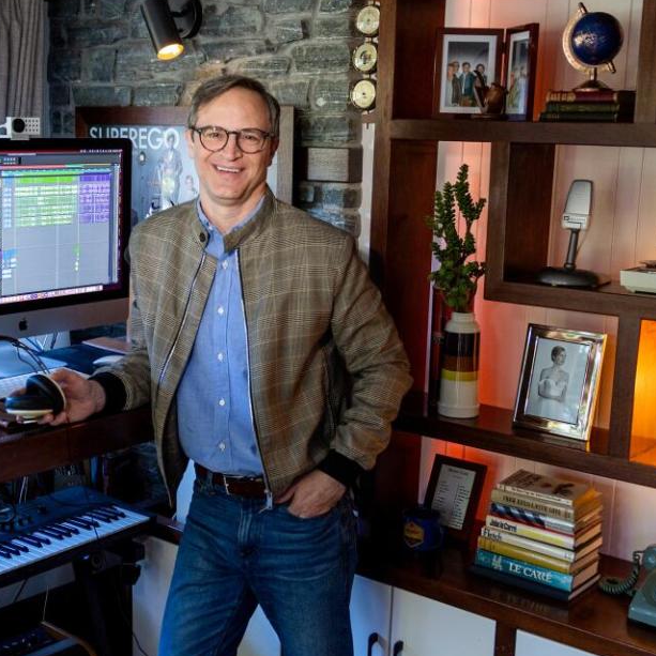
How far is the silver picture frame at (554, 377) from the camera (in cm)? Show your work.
Endpoints: (567, 329), (551, 437)
Real size ≈ 24.7 cm
Size in pixels = √((567 − 551)² + (437 − 329)²) = 109 px
Focal length ≈ 1200 px
Depth = focal length × real size / size in pixels = 1200 × 24.7 / 109 = 271.9 cm
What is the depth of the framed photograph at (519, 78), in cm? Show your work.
Endpoints: (522, 25), (518, 121)
Real size ≈ 21.5 cm
Size in pixels = √((522 − 518)² + (121 − 25)²) = 96 px
Depth = focal length × real size / size in pixels = 1200 × 21.5 / 96 = 268.8 cm
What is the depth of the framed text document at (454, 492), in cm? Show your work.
Endpoints: (465, 460), (446, 536)
Real size ≈ 19.3 cm
Size in pixels = √((465 − 446)² + (536 − 460)²) = 78 px
Depth = focal length × real size / size in pixels = 1200 × 19.3 / 78 = 296.9 cm
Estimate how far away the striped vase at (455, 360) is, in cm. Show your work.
Endpoints: (458, 312), (457, 421)
Real size ≈ 25.4 cm
Size in pixels = √((458 − 457)² + (421 − 312)²) = 109 px
Depth = focal length × real size / size in pixels = 1200 × 25.4 / 109 = 279.6 cm
